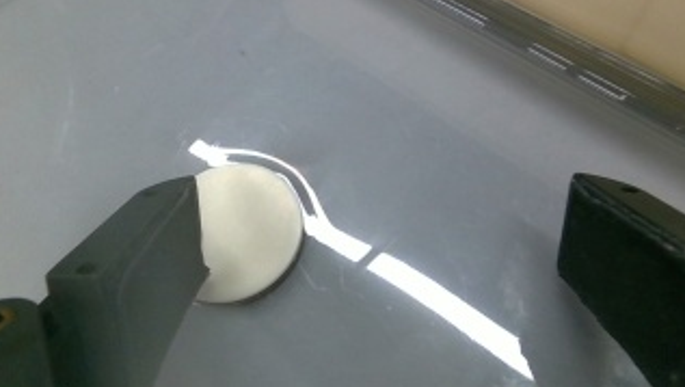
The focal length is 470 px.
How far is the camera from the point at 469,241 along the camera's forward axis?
11.1 cm

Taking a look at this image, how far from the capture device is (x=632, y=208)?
0.240ft

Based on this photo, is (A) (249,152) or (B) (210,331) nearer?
(B) (210,331)

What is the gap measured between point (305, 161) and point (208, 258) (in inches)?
1.39

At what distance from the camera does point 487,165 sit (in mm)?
120

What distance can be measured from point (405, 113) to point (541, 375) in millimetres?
71

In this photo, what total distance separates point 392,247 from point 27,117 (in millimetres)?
116

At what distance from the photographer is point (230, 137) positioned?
13.0 cm

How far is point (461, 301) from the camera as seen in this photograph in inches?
4.15

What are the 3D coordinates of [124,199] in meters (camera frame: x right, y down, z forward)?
(-0.058, 0.002, 0.124)

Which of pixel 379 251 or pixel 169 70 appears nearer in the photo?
pixel 379 251

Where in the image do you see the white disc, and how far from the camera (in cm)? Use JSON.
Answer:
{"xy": [249, 232], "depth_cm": 11.2}

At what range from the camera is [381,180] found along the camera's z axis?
12.0 centimetres

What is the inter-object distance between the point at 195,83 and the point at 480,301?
101 millimetres

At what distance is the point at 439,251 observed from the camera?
11.1 cm

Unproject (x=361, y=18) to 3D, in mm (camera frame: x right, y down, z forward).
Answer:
(6, -55, 146)

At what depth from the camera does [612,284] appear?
77 millimetres
